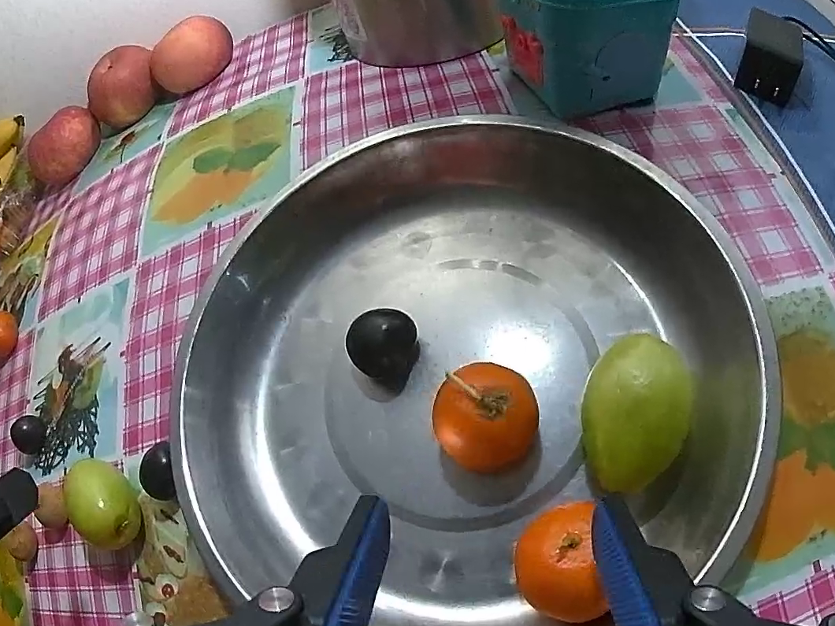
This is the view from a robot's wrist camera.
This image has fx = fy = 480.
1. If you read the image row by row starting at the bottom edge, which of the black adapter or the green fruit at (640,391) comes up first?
the green fruit
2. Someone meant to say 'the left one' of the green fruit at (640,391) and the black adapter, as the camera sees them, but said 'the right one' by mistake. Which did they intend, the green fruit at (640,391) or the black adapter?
the green fruit
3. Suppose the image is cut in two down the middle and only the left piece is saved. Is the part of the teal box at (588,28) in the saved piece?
no
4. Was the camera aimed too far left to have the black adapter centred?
yes
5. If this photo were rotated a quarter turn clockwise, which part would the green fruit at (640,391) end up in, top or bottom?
bottom
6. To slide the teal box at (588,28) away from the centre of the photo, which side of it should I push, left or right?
left
